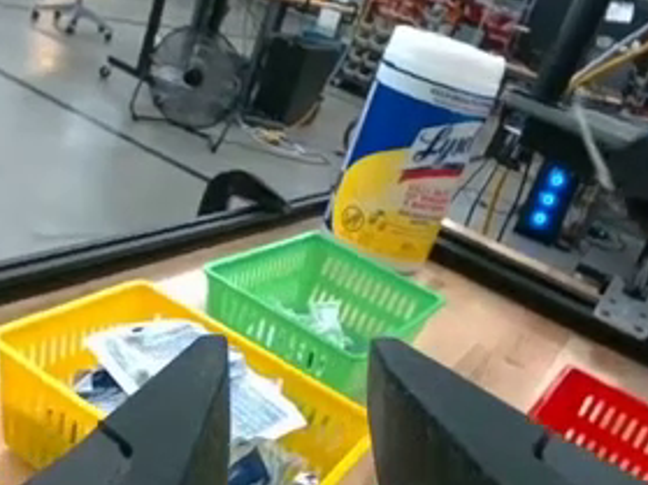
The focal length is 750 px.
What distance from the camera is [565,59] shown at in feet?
3.641

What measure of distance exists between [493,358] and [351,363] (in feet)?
0.872

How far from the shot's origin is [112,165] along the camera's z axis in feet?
9.829

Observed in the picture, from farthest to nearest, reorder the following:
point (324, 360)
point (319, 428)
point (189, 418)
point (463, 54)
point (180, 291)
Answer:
point (463, 54) → point (180, 291) → point (324, 360) → point (319, 428) → point (189, 418)

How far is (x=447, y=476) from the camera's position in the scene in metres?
0.078

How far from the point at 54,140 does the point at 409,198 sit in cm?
264.1

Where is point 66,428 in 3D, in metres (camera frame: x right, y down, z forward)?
(-0.115, 0.083, 0.323)

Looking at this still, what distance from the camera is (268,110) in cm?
424.9

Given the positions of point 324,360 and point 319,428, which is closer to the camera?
point 319,428

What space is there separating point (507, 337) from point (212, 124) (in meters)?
3.321

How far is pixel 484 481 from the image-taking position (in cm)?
7.0

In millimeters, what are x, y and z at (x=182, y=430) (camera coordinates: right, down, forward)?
(-14, 19, 74)

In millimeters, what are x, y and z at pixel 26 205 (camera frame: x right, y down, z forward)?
(-1015, -126, 2457)

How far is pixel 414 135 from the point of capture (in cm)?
69.6

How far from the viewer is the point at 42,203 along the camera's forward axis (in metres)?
2.511

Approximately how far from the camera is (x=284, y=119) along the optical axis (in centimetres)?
424.8

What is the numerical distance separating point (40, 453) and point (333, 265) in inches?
12.06

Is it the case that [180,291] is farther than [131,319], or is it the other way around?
[180,291]

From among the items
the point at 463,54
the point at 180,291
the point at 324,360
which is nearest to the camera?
the point at 324,360

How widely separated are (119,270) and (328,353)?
215 millimetres

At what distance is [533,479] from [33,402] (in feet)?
0.998

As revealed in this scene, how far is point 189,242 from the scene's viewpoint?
0.660 m

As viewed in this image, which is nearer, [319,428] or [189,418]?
[189,418]
